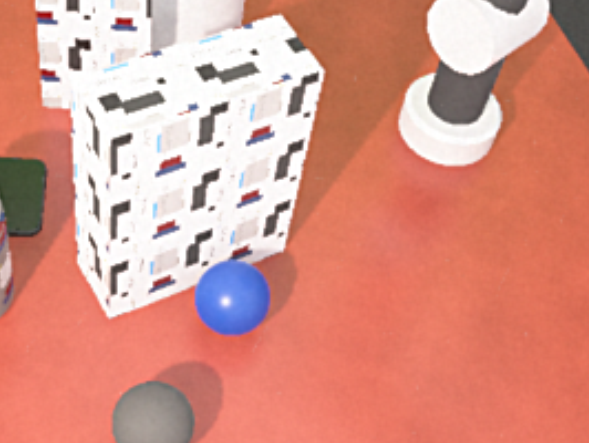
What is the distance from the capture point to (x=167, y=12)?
918 millimetres

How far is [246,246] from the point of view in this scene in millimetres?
825

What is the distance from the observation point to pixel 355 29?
1.036 m

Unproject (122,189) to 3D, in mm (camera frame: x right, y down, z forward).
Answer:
(-110, -20, 687)

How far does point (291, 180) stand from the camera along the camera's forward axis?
0.787 m

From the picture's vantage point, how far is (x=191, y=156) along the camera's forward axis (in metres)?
0.699

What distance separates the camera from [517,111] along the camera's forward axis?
999 millimetres

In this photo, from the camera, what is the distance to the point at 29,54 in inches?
37.62

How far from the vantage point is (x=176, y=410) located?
70.1 centimetres
